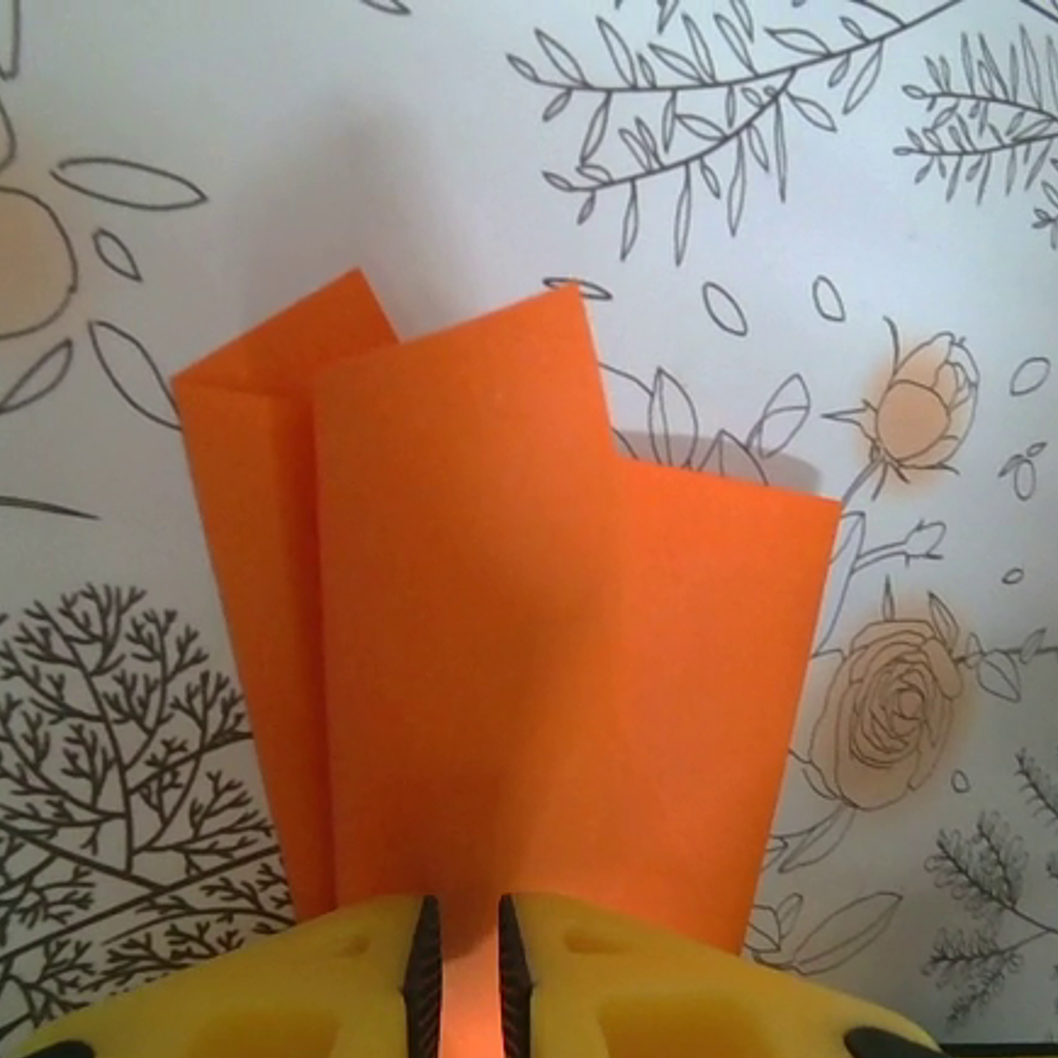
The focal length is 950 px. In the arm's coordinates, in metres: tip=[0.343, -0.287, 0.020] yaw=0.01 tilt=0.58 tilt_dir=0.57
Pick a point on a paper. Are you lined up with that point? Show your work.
Paper: at (541, 660)
Going straight down, the gripper lands at: (469, 931)
Error right in the image ≈ 0.006 m
Error up in the image ≈ 0.027 m
Image right, in the arm's axes = (cos(yaw), sin(yaw)) = (cos(0.01), sin(0.01)) = (1.000, 0.010)
Image up, in the arm's axes = (-sin(yaw), cos(yaw)) = (-0.010, 1.000)
Move = error right × image right + error up × image up = 0.006 × (1.000, 0.010) + 0.027 × (-0.010, 1.000) = (0.006, 0.027) m
Target = tip + move = (0.343, -0.287) + (0.006, 0.027) = (0.349, -0.260) m
Distance to move = √(0.006² + 0.027²) = 0.028 m
Lined up (within 0.02 m)? 0.028 ≥ 0.02, so no
